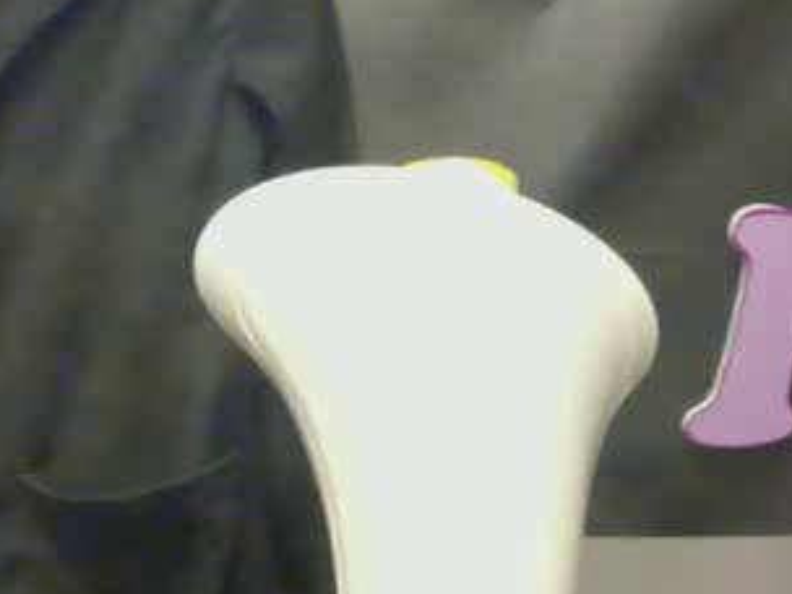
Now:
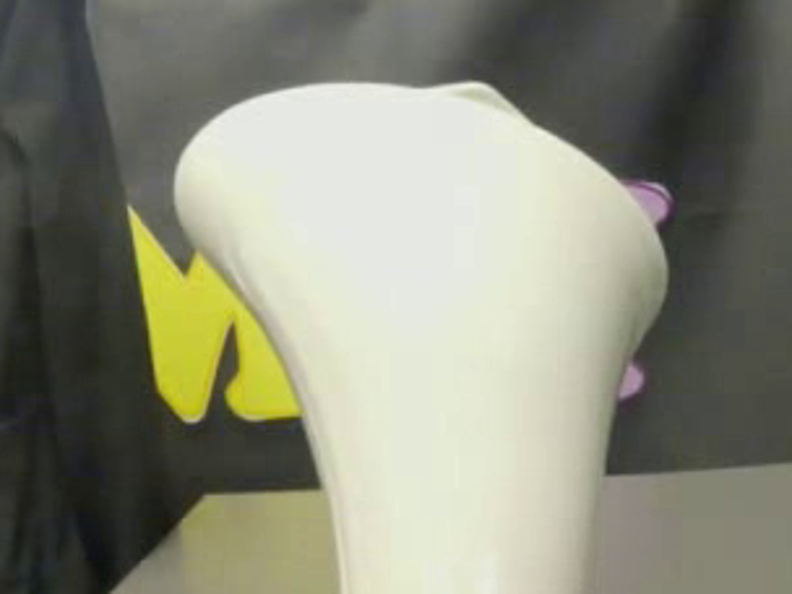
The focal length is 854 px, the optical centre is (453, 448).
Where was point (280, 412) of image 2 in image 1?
hidden
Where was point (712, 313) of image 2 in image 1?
out of view
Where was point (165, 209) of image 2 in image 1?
hidden
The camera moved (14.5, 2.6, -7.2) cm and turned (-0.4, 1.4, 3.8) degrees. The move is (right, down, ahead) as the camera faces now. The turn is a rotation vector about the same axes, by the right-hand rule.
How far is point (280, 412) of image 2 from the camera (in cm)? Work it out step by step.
Match in image 1: hidden, so can't triangulate
Depth by eye ≈ 92.2 cm
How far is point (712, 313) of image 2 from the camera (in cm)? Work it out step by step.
Match in image 1: out of view, so can't triangulate
Depth by eye ≈ 98.3 cm
